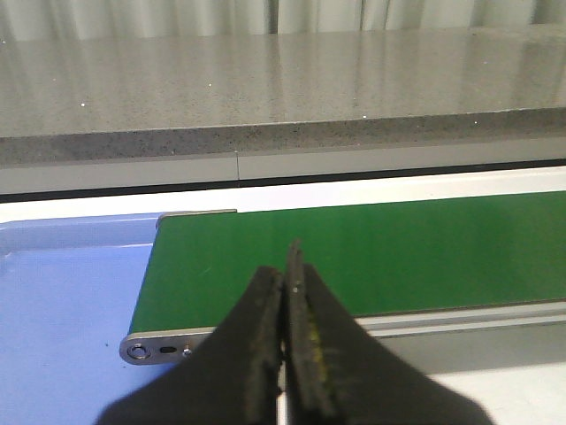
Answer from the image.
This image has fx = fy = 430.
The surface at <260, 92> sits 0.692 metres from the camera.
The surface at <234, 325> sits 0.083 metres from the camera.
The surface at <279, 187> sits 0.615 metres from the camera.
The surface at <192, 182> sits 0.617 metres from the camera.
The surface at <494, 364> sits 0.362 metres from the camera.
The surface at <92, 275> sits 0.458 metres from the camera.
